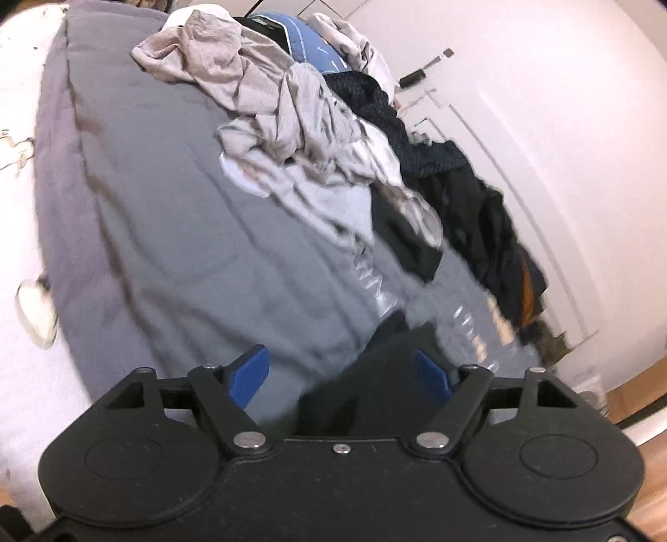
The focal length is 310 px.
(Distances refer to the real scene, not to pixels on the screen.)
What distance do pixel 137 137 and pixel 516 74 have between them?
2059 millimetres

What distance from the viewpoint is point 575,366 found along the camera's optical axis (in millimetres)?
1631

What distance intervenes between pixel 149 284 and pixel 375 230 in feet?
1.086

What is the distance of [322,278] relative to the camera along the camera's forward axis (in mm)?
307

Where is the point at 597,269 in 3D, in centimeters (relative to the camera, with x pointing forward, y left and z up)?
(143.3, -156.3, 4.0)

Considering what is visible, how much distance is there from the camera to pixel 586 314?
4.940ft

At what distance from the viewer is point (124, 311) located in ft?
0.541

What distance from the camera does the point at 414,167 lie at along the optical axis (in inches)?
30.40

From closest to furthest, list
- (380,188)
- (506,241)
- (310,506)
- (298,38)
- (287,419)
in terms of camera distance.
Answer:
(310,506), (287,419), (380,188), (298,38), (506,241)

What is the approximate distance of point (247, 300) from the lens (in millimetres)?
227

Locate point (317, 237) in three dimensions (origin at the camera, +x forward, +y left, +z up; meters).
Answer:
(0.337, 0.026, 0.043)

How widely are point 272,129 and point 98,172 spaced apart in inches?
8.24

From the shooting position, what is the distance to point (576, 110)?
1.278 metres

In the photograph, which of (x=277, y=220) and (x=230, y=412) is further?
(x=277, y=220)

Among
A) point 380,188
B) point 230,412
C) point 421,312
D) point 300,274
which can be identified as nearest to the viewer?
point 230,412

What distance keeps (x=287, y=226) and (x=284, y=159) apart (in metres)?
0.100

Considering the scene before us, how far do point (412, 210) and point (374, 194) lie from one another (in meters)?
0.119

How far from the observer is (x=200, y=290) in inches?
7.80

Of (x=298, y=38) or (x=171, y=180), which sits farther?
(x=298, y=38)

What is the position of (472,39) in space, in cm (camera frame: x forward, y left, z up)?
(145.0, -84.1, 152.8)

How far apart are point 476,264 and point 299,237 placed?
0.692 m

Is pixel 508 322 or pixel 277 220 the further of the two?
pixel 508 322

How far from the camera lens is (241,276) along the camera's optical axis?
23.6 cm
